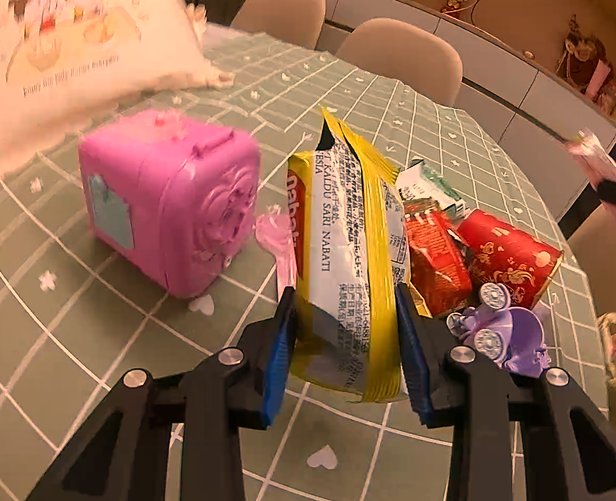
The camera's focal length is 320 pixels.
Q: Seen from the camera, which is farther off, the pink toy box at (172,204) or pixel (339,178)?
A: pink toy box at (172,204)
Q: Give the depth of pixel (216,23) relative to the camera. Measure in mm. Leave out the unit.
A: 1315
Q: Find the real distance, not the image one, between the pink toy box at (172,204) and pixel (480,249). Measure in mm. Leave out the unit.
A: 201
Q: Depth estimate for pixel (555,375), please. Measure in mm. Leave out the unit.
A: 59
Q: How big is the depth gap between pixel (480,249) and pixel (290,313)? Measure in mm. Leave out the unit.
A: 106
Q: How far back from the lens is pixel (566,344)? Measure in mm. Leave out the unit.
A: 219
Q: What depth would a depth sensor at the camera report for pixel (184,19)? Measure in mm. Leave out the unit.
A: 306
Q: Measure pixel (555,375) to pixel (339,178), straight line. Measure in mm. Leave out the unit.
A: 91
